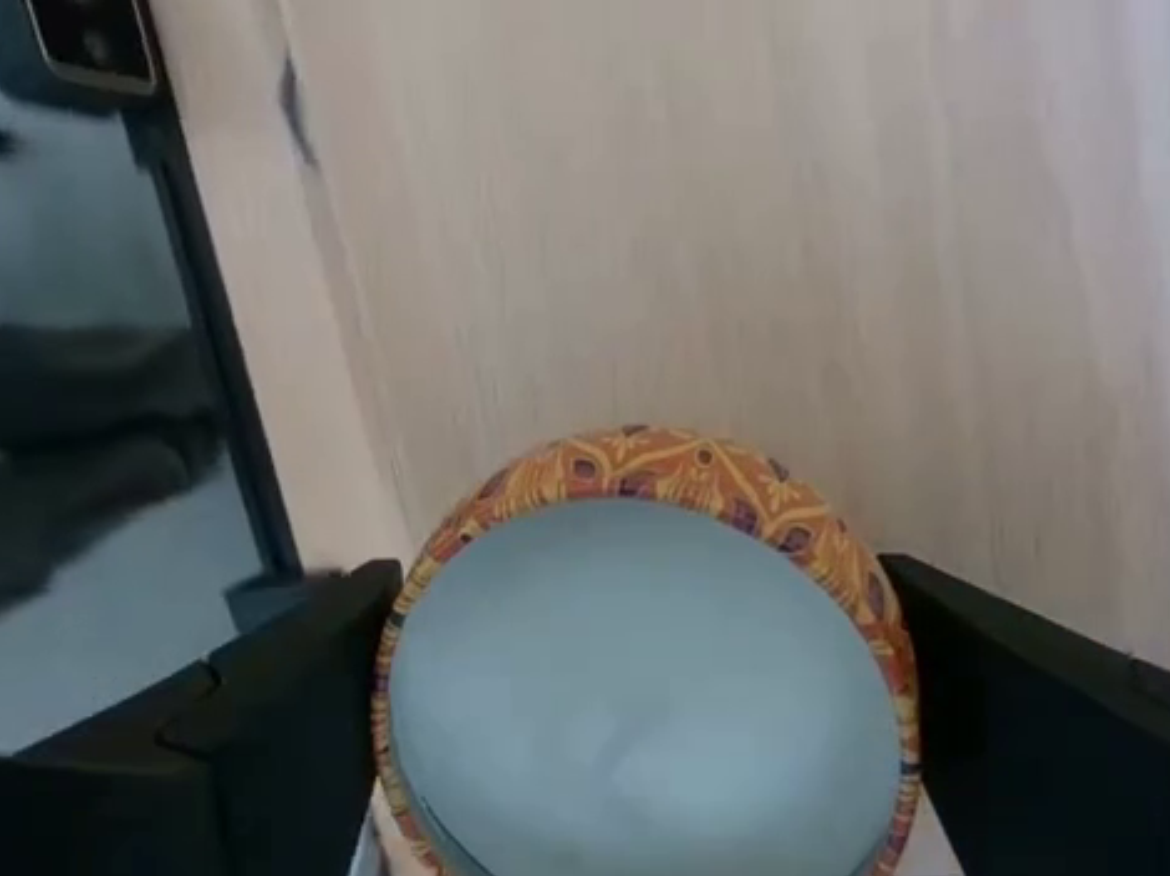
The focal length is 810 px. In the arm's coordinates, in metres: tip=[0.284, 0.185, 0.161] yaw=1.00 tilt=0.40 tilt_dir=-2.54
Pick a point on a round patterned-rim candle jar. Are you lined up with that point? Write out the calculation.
Round patterned-rim candle jar: pixel (645, 737)
Spot straight below the gripper: (632, 589)
Error right in the image ≈ 0.007 m
Error up in the image ≈ -0.011 m
Image right, in the arm's axes = (cos(yaw), sin(yaw)) = (cos(1.00), sin(1.00)) = (0.540, 0.841)
Image up, in the arm's axes = (-sin(yaw), cos(yaw)) = (-0.841, 0.540)
Move = error right × image right + error up × image up = 0.007 × (0.540, 0.841) + (-0.011) × (-0.841, 0.540) = (0.013, 0.000) m
New position = tip + move = (0.284, 0.185) + (0.013, 0.000) = (0.297, 0.185) m
Length of the move = √(0.013² + 0.000²) = 0.013 m
Lined up (within 0.02 m)? 0.013 < 0.02, so yes
